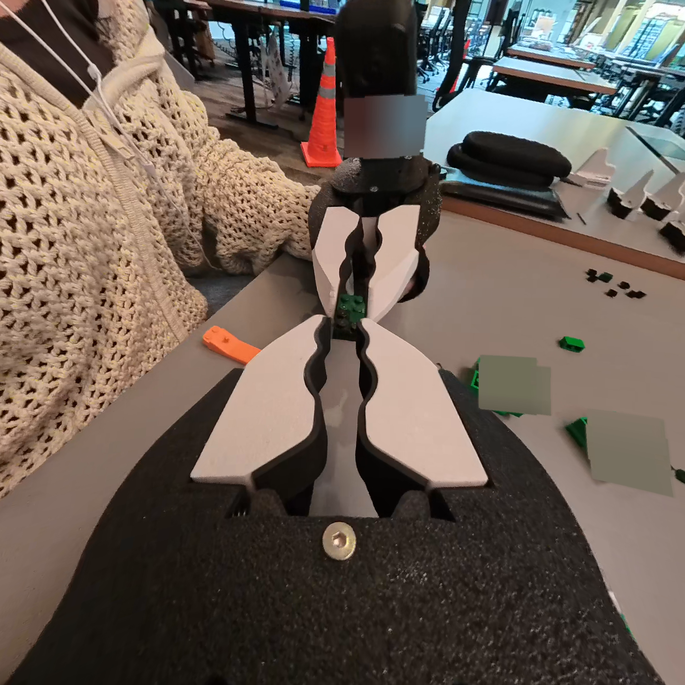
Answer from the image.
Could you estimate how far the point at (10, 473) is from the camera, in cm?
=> approx. 18.7 centimeters
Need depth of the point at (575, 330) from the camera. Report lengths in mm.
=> approx. 285 millimeters
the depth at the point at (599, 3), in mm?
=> approx. 3951 millimeters
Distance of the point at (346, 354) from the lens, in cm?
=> approx. 23.4 centimeters
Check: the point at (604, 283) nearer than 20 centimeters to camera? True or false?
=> false
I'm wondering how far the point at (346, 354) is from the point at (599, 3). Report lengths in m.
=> approx. 6.934 meters
